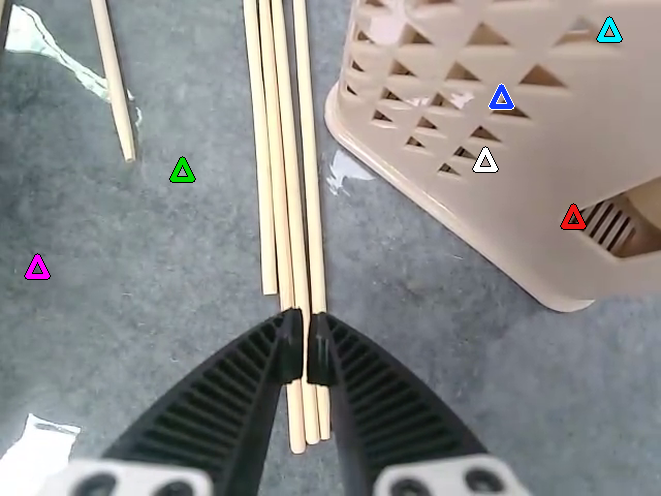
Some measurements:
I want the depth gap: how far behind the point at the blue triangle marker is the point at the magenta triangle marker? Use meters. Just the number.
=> 0.064
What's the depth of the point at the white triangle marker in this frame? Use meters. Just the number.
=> 0.147
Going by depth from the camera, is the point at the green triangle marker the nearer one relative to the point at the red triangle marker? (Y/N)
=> N
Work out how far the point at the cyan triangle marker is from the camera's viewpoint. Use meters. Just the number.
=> 0.087
